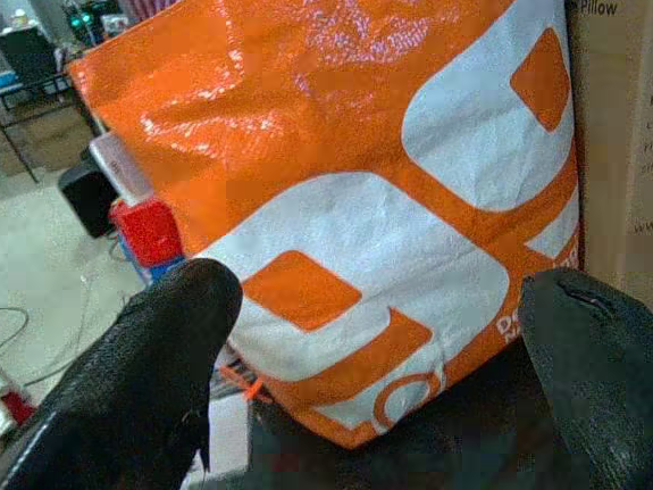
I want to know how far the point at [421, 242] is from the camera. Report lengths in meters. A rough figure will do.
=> That's 0.30 m.
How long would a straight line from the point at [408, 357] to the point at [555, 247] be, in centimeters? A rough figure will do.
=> Estimated: 14 cm.
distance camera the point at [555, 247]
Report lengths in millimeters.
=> Approximately 348 mm.
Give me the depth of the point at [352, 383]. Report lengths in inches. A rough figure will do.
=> 13 in, roughly.
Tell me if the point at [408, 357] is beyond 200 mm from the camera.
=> yes
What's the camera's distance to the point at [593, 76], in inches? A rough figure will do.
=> About 12 in.
